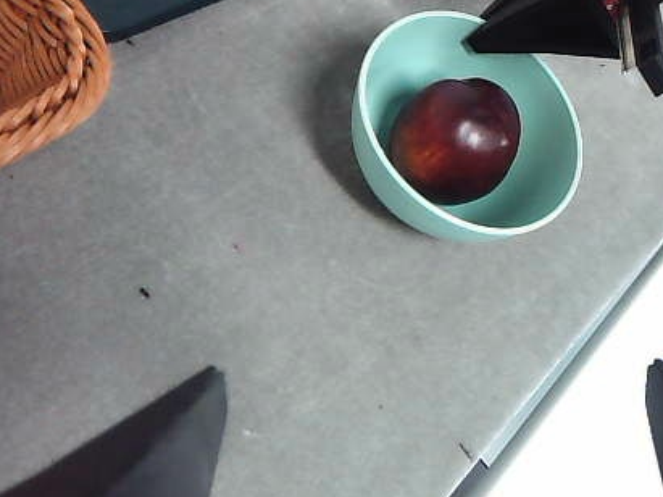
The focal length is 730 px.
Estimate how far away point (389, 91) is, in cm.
38.0
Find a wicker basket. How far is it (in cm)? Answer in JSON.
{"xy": [8, 52], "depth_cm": 28.4}
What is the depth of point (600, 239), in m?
0.43
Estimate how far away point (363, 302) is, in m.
0.35
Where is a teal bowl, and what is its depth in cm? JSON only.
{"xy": [420, 52], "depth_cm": 37.9}
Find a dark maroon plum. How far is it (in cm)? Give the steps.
Location: (455, 133)
Edges: (415, 95), (501, 181)
Size in the image = √((501 - 415)² + (181 - 95)²) = 122 px
True size ≈ 6.0 cm
Distance from the camera = focal length · true size / size in the image = 730 · 6.0 / 122 = 35.9 cm
